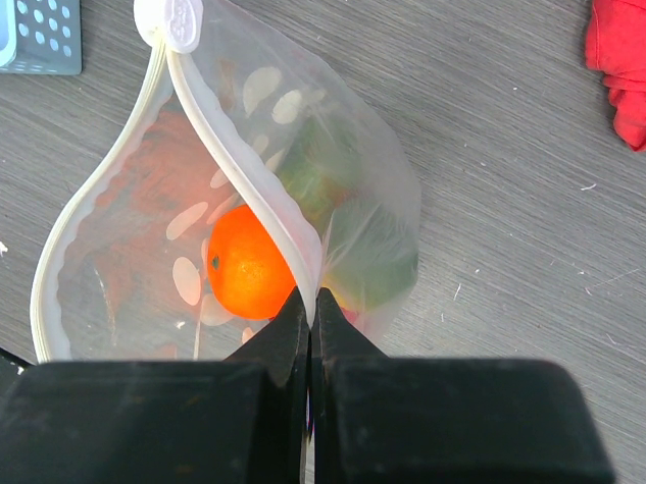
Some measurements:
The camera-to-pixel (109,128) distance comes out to 35.4 centimeters.
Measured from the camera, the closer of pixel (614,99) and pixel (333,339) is pixel (333,339).
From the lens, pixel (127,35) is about 34.1 centimeters away.
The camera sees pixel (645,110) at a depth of 29.4 centimeters.
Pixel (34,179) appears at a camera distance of 36.6 centimeters.
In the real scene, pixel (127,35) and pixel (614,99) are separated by 40.0 centimeters, point to point.
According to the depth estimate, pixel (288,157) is 32.6 centimeters from the camera.
